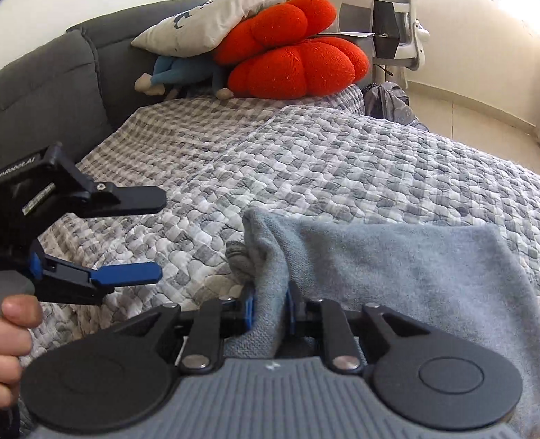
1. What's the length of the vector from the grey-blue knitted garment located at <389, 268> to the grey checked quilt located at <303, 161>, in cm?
Around 21.2 centimetres.
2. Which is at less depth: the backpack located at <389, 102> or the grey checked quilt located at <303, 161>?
The nearer one is the grey checked quilt.
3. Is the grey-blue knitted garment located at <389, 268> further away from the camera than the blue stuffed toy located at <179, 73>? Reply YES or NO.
NO
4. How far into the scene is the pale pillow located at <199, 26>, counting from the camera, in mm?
477 millimetres.
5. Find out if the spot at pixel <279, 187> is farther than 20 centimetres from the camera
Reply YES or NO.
YES
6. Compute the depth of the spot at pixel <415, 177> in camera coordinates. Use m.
It's 0.276 metres away.
